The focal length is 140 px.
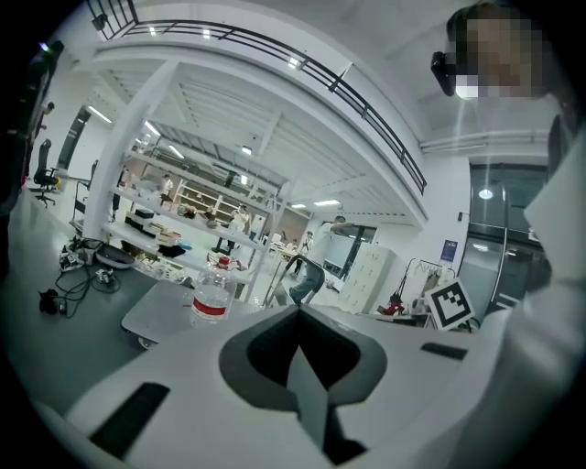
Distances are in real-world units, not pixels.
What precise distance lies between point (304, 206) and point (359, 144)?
10.363 ft

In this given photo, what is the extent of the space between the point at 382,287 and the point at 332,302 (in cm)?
137.0

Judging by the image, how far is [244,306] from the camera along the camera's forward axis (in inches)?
47.16

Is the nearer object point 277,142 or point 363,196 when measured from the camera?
point 277,142

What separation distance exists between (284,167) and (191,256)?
10.085 feet

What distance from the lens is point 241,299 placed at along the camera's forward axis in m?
1.759

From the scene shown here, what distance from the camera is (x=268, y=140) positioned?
89.64 inches

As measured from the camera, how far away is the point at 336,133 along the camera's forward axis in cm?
145.5

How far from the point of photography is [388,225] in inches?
142.11

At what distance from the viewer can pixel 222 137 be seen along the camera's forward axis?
2.809 m

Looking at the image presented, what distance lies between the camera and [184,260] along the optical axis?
118.6 centimetres

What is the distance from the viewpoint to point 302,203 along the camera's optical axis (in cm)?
473.7

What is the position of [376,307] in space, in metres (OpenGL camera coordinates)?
(2.088, -1.831, -3.078)

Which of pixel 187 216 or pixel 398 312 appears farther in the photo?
pixel 398 312

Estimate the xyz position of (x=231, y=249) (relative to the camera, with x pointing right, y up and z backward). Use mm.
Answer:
(-1949, -380, -3910)

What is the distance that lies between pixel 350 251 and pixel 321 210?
5.848 feet

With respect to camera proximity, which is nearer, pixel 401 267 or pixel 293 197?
pixel 401 267

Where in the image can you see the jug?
[211, 294]
